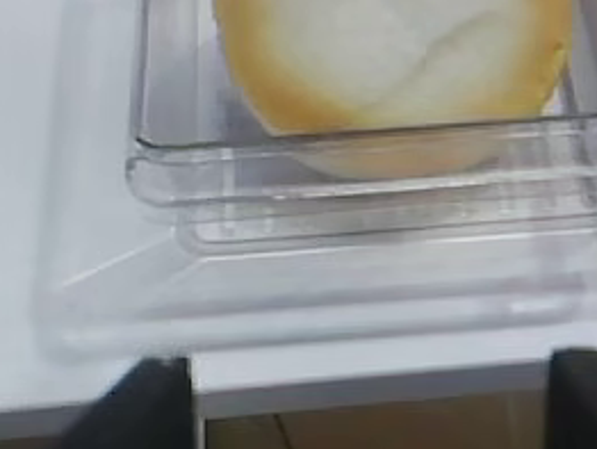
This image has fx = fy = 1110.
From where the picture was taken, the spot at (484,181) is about twenty-six centimetres away.
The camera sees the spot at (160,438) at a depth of ten centimetres.
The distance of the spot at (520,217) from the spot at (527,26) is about five centimetres.
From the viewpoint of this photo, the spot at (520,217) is thirty centimetres away.
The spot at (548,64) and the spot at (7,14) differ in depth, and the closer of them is the spot at (548,64).
